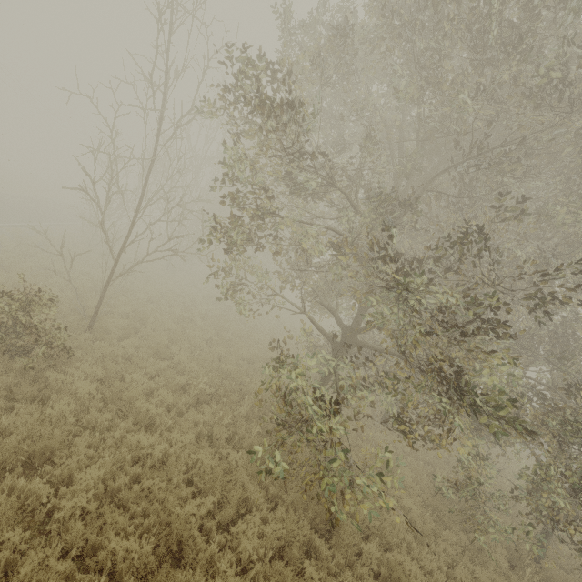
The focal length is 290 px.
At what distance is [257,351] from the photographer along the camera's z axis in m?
14.8

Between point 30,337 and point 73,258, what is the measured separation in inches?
159

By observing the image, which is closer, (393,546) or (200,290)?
(393,546)

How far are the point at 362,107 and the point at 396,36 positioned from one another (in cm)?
194

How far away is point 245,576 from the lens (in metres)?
5.14

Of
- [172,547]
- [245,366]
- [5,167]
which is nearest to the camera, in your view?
[172,547]

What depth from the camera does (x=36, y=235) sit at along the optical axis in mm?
17609

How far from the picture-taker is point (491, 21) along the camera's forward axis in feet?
16.3

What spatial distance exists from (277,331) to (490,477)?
48.7ft

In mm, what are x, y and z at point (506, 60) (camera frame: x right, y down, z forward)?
(4691, -5007, 6320)

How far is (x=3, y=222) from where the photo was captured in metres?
18.5

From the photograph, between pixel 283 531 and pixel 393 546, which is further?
pixel 393 546

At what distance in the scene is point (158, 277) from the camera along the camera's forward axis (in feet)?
65.2

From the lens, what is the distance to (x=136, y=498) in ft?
18.1

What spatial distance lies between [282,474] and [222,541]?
1.59 metres

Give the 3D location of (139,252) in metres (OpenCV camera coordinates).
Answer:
(-12.98, -3.31, 24.94)

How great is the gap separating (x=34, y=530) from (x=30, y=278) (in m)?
10.5

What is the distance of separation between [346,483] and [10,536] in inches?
196

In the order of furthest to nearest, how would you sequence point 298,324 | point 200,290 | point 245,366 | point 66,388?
1. point 298,324
2. point 200,290
3. point 245,366
4. point 66,388

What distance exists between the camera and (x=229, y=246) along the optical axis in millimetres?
8281

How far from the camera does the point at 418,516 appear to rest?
815 centimetres

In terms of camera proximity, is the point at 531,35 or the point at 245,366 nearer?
the point at 531,35
